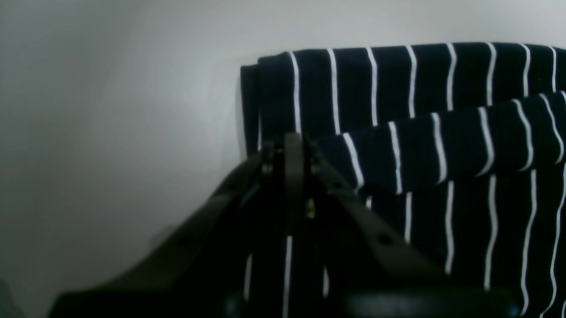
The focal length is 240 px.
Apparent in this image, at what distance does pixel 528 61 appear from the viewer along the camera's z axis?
0.573ft

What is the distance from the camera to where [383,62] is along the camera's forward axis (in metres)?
0.17

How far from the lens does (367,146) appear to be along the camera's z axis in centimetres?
16.3

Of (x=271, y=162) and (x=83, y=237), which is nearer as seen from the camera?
(x=271, y=162)

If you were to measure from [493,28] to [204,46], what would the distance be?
0.22m

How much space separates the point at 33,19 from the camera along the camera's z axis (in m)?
0.17

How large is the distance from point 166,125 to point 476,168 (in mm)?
218

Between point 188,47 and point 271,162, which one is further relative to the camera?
point 188,47

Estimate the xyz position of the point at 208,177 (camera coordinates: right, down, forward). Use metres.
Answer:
(-0.054, 0.011, 0.165)

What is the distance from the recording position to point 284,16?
0.573ft

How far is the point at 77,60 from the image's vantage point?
0.547ft

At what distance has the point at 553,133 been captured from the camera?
0.17m

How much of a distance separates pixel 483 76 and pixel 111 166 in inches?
10.84

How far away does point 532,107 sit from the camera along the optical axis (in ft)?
0.57

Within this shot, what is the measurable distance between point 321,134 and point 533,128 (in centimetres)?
15.3

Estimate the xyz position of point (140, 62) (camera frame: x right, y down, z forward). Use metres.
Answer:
(-0.104, -0.070, 0.168)

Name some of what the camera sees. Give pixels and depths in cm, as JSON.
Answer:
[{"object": "t-shirt", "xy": [398, 145], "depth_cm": 16.8}]
